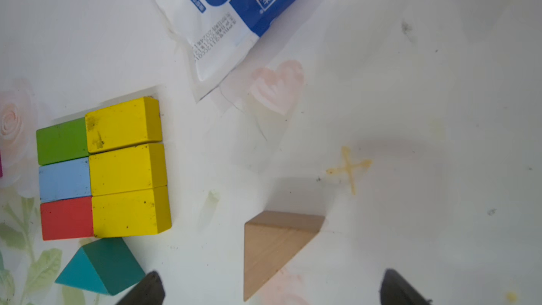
1. By how much should the gripper move forward to bring its tips level with the tan triangle seen at (275, 245)?
A: 0.04 m
B: 0.10 m
C: 0.06 m
D: 0.02 m
A: 0.04 m
